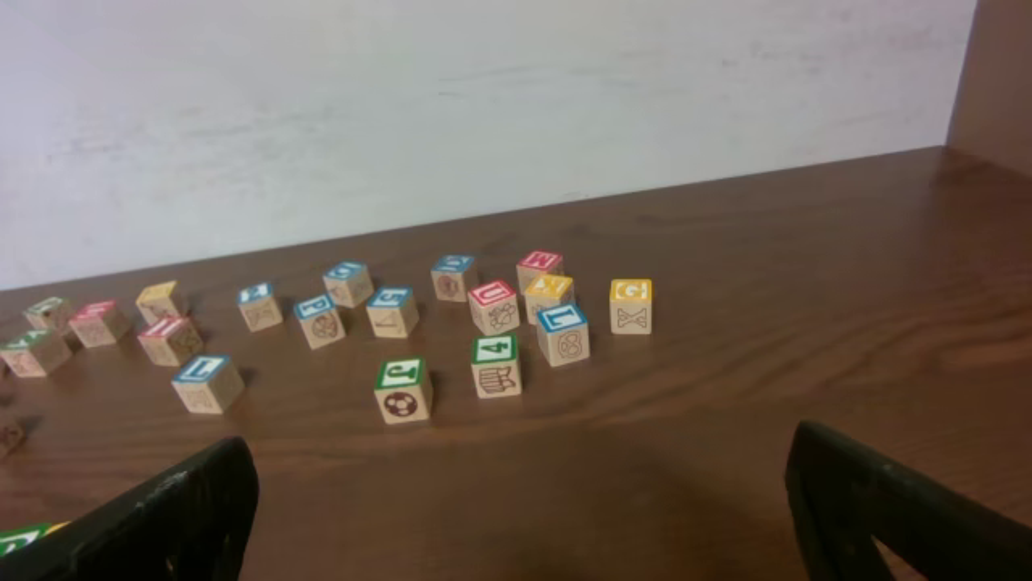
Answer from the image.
Query: Measure how far the yellow-faced cube at (632, 289) and the block at (205, 381) are from each other. Answer in metres. Tell me briefly.
Result: Approximately 0.311 meters.
Query: I need the width of the yellow-faced cube at (632, 289). Answer in metres. Tell me briefly.
Result: 0.030 meters
Query: In this picture, how far from the camera is the yellow-faced cube at (632, 289)? Answer in metres. Tell me briefly.
Result: About 0.390 meters.
